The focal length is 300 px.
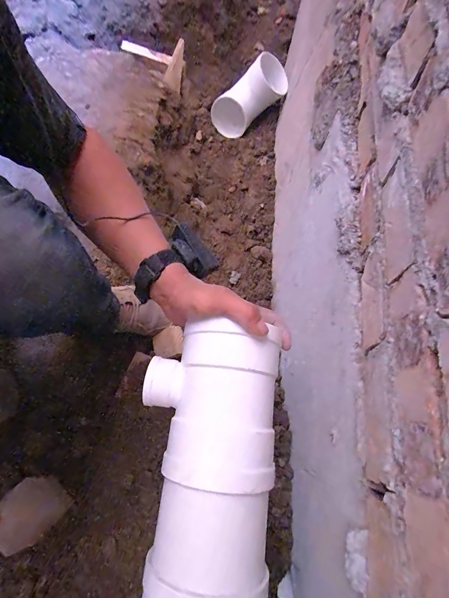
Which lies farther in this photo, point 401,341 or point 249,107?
point 249,107

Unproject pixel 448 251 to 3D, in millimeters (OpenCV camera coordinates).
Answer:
(157, -33, 207)

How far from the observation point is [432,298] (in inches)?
8.80

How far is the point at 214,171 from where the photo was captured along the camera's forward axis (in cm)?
89.6

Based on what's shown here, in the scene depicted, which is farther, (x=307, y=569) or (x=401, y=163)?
(x=307, y=569)

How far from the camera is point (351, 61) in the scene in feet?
1.61

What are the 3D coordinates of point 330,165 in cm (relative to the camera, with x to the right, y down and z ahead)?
(17.6, -22.2, 49.5)

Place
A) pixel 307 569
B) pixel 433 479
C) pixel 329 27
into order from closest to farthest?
pixel 433 479 < pixel 307 569 < pixel 329 27

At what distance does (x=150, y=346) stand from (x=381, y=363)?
0.49m

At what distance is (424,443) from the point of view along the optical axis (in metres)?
0.21

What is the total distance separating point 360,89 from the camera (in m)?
0.47

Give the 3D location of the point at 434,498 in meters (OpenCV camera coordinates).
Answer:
(0.138, 0.131, 0.194)

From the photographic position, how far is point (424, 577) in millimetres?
199

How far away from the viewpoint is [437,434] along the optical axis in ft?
0.66

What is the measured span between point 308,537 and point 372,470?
0.657 feet

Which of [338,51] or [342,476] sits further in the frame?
[338,51]

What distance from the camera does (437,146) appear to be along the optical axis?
0.774 ft

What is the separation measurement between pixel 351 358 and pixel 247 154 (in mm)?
768

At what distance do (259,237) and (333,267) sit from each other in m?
0.36

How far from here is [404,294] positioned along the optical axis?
0.26 metres

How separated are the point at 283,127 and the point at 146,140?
0.59m

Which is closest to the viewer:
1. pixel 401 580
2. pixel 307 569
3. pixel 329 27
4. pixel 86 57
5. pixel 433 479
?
pixel 433 479

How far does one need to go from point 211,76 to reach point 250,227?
63.1 centimetres
